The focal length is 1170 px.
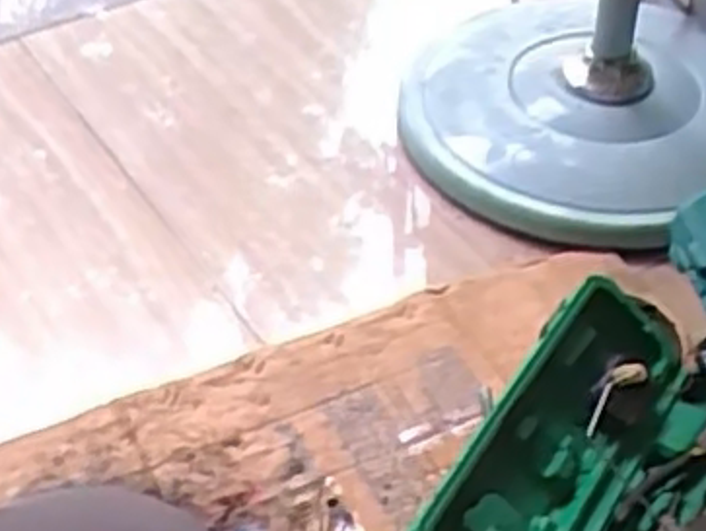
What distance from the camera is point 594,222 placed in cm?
106.2

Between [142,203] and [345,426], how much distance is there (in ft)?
1.042

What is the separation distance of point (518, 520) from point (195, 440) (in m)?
0.259

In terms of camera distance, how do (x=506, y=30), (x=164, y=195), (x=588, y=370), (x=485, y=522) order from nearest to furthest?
(x=485, y=522), (x=588, y=370), (x=164, y=195), (x=506, y=30)

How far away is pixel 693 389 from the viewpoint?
905 mm

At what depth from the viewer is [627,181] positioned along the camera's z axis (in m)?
1.115

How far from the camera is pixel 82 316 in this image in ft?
3.257

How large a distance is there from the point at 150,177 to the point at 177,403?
0.961 ft

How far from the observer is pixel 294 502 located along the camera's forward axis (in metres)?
0.841

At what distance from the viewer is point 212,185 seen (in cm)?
110.1

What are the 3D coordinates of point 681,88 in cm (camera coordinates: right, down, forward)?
(32.1, -17.2, 116.0)

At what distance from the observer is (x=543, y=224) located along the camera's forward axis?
3.528 feet

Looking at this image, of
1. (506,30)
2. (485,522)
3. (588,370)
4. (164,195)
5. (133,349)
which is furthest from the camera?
(506,30)

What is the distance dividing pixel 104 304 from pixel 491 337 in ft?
1.078

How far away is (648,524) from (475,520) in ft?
0.435

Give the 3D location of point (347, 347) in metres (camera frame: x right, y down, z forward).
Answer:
(-0.005, 0.066, 0.946)

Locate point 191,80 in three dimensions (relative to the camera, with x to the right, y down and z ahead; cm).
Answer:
(-16.6, -18.9, 121.5)

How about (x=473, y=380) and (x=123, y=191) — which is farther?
(x=123, y=191)

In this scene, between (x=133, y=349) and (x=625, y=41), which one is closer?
(x=133, y=349)

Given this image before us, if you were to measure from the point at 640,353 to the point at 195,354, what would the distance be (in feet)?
1.193

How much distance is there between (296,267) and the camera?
43.04 inches

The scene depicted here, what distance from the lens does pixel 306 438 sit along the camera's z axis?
2.917ft

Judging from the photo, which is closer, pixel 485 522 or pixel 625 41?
pixel 485 522
